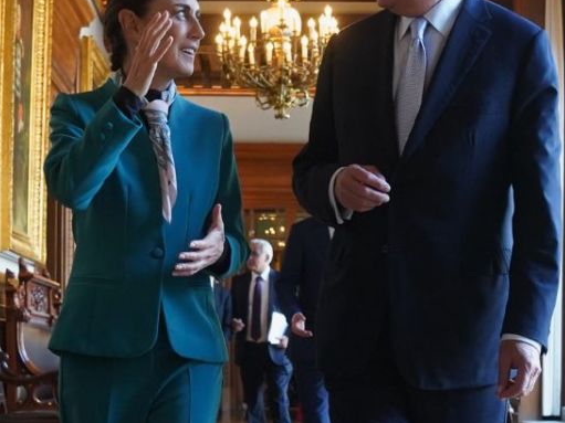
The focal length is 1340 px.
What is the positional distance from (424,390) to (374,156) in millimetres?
410

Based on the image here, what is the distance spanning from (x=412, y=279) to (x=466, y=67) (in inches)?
14.3

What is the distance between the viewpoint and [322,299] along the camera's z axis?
2.32 m

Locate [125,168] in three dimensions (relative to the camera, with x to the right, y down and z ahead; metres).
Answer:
(-0.28, -0.08, 2.40)

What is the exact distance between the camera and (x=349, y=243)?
2.29 metres

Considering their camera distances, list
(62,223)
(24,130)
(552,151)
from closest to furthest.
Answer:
(552,151) < (24,130) < (62,223)

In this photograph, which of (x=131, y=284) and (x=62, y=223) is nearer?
(x=131, y=284)

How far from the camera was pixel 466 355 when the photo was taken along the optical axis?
2.16 meters

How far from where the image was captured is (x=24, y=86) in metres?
9.87

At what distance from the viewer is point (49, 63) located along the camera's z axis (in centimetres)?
1082

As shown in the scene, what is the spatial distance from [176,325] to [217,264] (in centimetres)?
14

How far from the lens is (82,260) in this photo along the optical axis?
2.41 m

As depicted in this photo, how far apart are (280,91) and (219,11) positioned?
15.4 ft

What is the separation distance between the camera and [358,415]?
222 cm

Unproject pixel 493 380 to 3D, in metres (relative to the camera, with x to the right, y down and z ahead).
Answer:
(0.34, 0.27, 2.18)

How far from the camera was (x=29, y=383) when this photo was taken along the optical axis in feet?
24.3

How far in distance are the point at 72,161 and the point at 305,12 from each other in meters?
12.7

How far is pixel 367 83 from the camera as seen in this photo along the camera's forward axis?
2328mm

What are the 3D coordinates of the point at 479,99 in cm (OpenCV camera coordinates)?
(32, -18, 222)

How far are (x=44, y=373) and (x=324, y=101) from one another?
5.24 metres

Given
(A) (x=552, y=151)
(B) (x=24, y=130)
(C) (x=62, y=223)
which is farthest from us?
(C) (x=62, y=223)

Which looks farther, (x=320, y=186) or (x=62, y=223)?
(x=62, y=223)

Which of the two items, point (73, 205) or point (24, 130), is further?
point (24, 130)
